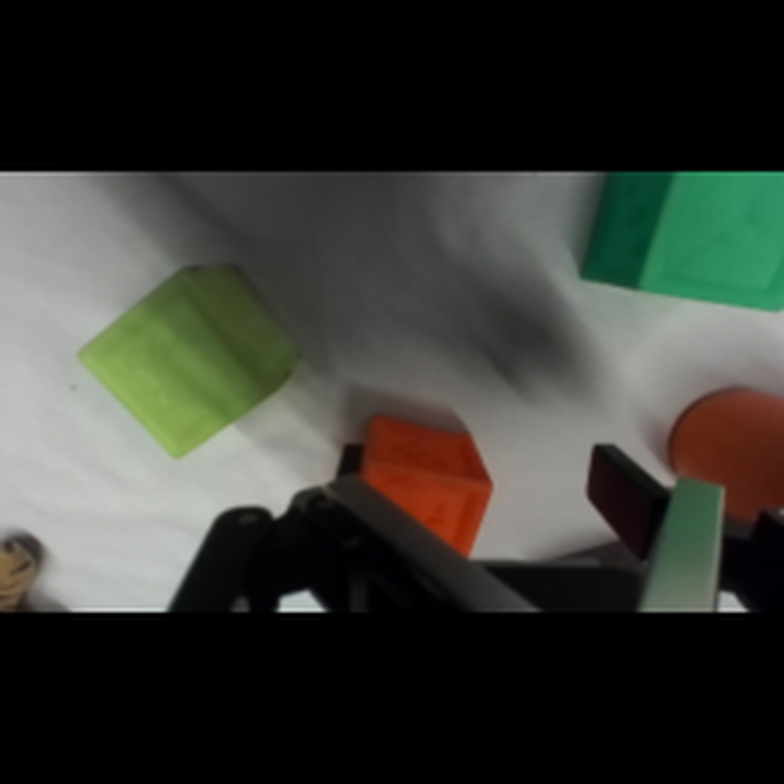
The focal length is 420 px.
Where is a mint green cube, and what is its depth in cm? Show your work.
Pixel: (201, 348)
Edges: (148, 301), (241, 419)
Size in pixels = √((241 − 148)² + (419 − 301)²) = 150 px
True size ≈ 5.4 cm
Depth = focal length × true size ÷ size in pixels = 420 × 5.4 ÷ 150 = 15.1 cm
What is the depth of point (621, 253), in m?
0.166
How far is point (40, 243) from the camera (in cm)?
19.3
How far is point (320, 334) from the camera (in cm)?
20.7
